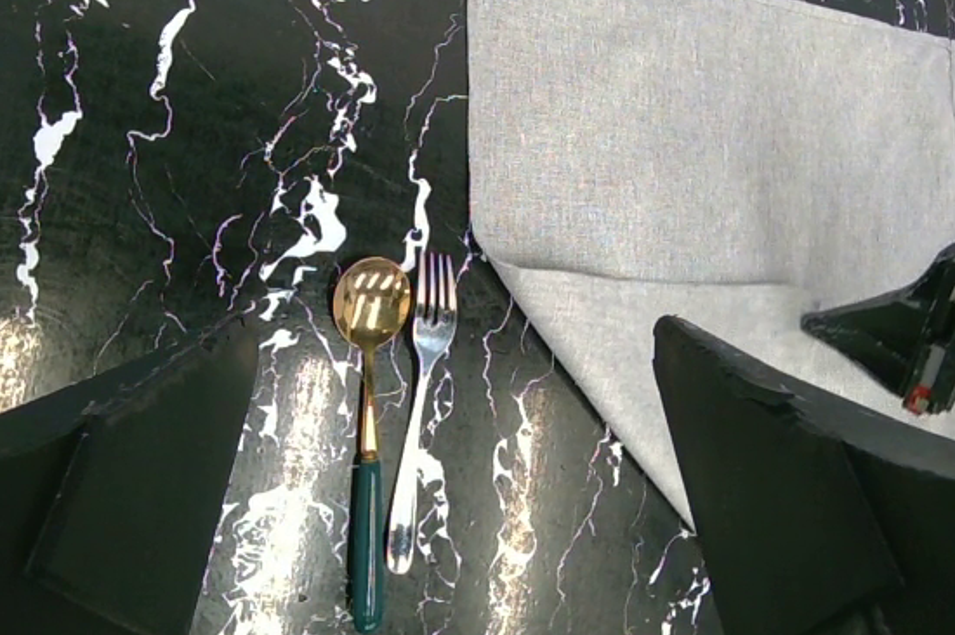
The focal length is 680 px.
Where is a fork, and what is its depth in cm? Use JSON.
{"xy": [436, 299], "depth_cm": 36.7}
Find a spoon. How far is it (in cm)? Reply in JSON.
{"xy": [374, 290], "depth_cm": 33.7}
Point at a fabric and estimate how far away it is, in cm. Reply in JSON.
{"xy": [730, 157], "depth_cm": 47.9}
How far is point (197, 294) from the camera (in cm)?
31.9
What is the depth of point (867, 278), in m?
0.533
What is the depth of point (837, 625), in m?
0.079
